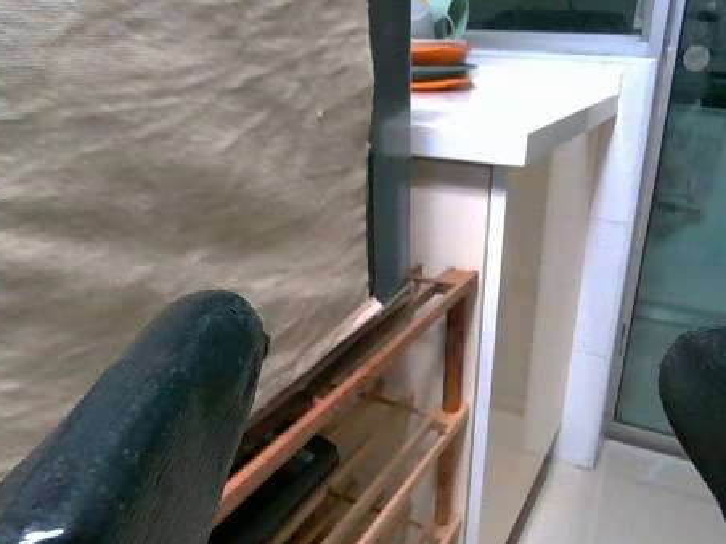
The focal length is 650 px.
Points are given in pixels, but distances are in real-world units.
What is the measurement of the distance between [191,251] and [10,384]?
105 millimetres

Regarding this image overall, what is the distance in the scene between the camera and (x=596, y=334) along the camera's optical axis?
110.6 centimetres

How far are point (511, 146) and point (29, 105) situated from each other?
476mm

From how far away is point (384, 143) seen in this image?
0.51 m

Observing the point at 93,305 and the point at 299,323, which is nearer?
the point at 93,305

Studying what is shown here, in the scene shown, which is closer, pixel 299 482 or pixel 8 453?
pixel 8 453

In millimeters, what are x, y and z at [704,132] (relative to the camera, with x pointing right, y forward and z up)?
(594, 1084, 244)

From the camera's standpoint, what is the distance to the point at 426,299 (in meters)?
0.68

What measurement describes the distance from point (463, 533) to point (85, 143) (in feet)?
2.43

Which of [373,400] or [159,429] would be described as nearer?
[159,429]

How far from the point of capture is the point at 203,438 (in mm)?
79

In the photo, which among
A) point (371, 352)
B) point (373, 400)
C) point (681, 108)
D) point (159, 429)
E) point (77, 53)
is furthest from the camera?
point (681, 108)

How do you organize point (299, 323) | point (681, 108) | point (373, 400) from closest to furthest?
point (299, 323)
point (373, 400)
point (681, 108)

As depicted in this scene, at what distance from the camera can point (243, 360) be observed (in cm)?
9.4

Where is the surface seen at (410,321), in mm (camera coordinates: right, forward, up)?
(45, 628, -49)

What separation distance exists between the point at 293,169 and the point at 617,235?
0.79 m

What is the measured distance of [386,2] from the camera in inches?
18.84

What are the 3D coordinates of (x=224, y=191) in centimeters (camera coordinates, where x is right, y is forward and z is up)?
(-7.5, 35.6, 4.3)

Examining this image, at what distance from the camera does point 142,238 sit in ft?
1.04

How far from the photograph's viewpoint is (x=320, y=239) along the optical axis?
44.8 centimetres

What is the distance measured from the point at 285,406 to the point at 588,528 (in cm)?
86.1

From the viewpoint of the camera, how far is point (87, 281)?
0.973 ft

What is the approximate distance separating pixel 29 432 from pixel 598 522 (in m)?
1.06
